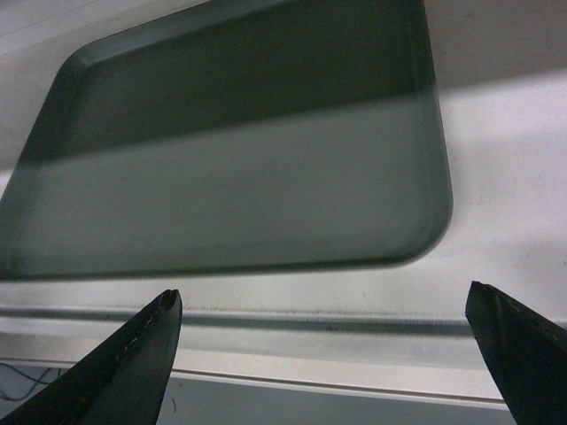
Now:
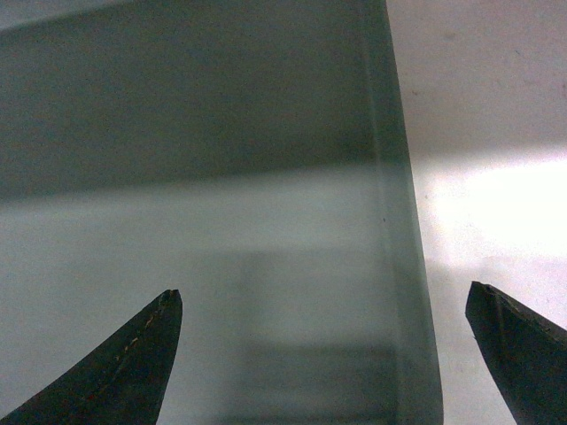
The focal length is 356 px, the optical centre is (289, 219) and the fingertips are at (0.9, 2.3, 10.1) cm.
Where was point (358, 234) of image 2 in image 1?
[404, 135]
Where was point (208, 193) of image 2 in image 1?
[310, 119]
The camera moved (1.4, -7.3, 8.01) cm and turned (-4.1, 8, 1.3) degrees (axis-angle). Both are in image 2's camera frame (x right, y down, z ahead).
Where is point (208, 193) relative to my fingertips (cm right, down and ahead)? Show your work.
Match in image 1: (310, 119)
Lens distortion: small
Corrected for the turn = (310, 119) rotated by (4.1, -8, -1.3) degrees = (257, 91)
Parallax in y = 91 − 193 = -102 px
Pixels from centre = 91 − 219 = -128 px
Depth = (focal length × move down − pixels from centre × move ahead) / parallax = (356 × (-7.3) − (-128) × 8.01) / (-102) = (-2598.8 − (-1025.28)) / (-102) = -1573.52 / (-102) = 15.4 cm
Right of the camera = (x − centre x) × depth / focal length = (208 − 289) × 15.4 / 356 = -3.5 cm
Down from the camera = (y − centre y) × depth / focal length = (193 − 219) × 15.4 / 356 = -1.1 cm
Offset = (right, down, depth) − fingertips = (-3.5, -1.1, 15.4) − (0.9, 2.3, 10.1) = (-4.4, -3.4, 5.3) cm
Between the fingers? no
